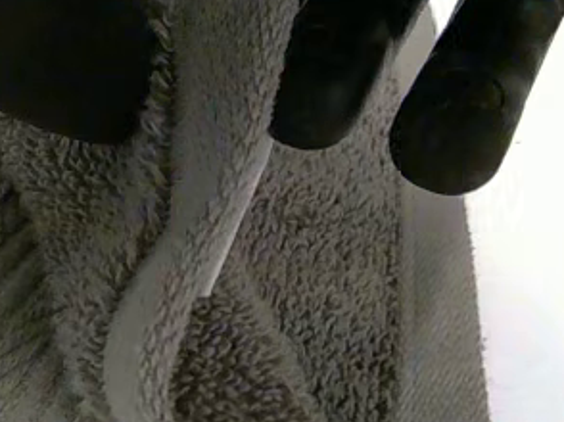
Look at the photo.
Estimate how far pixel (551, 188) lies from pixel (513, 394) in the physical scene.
3 inches

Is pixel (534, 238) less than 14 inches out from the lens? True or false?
true

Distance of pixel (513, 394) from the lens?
7 inches

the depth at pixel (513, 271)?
8 inches

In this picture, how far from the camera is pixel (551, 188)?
9 inches

